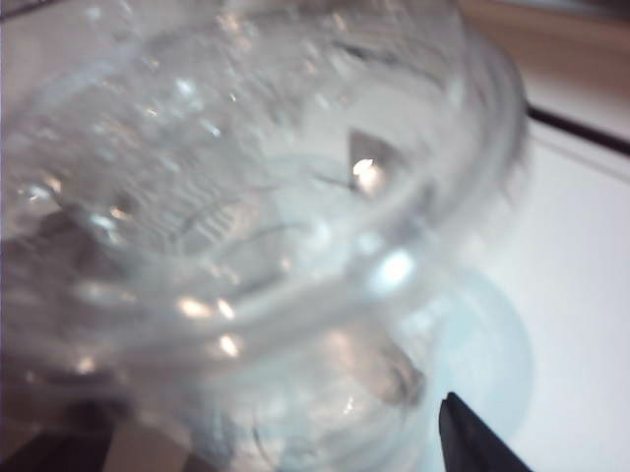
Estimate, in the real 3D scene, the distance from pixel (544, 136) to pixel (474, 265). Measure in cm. 9.9cm
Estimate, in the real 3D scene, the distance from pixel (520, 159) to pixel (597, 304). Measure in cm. 9.1cm
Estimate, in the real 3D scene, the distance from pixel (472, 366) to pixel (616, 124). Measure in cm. 16.4cm
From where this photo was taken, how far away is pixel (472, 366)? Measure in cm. 15.7cm
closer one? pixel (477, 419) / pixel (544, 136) pixel (477, 419)
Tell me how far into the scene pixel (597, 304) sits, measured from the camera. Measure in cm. 16.5cm
